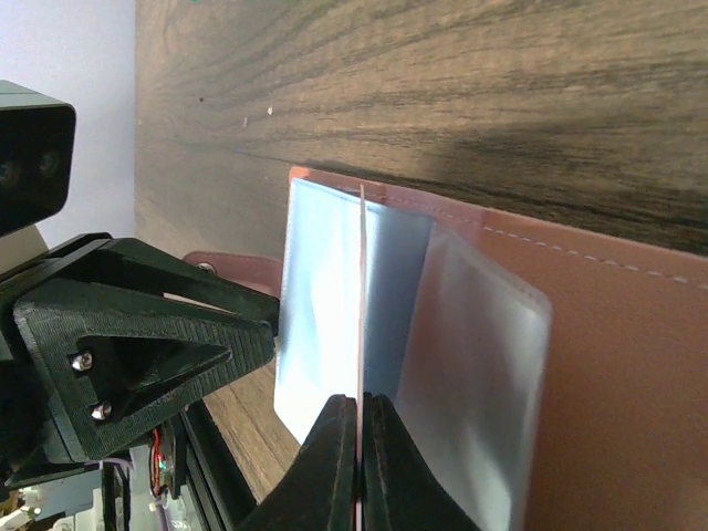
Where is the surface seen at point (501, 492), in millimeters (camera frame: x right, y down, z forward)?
(31, 47, 88)

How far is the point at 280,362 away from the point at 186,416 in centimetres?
23.5

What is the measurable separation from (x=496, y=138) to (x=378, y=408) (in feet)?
0.204

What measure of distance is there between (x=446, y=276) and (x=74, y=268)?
0.141 meters

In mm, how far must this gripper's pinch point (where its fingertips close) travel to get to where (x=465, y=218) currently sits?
52

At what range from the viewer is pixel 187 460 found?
0.358 meters

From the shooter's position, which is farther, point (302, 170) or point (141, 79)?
point (141, 79)

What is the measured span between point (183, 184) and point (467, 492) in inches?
12.72

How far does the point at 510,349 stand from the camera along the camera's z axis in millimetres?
86

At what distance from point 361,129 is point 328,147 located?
2.1cm

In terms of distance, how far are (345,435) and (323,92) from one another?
0.124 meters

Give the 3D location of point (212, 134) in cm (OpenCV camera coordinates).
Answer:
(-8.9, -8.4, 27.5)

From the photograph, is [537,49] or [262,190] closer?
[537,49]

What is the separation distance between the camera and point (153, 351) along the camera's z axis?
18.6 cm

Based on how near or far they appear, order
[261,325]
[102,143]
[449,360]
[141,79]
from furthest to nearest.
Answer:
[102,143] → [141,79] → [261,325] → [449,360]

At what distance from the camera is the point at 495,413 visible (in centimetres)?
8.8

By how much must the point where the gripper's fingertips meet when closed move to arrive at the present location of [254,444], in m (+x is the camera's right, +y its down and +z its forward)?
(-0.053, 0.061, 0.134)

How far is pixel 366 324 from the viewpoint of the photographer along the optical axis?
0.390 ft

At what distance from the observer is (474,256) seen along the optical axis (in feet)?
0.313

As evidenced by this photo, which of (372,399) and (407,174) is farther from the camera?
(407,174)

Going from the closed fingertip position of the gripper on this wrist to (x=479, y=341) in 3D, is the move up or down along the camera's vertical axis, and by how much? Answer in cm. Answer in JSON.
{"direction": "up", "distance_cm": 1.8}

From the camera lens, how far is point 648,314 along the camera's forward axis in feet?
0.228

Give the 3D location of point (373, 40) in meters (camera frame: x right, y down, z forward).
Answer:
(0.007, -0.068, 0.130)

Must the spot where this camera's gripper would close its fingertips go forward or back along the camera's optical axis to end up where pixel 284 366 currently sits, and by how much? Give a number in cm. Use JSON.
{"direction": "forward", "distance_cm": 7.4}

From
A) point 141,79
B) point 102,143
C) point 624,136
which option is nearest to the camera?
point 624,136

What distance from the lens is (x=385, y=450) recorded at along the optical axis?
0.068m

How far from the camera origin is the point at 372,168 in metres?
0.132
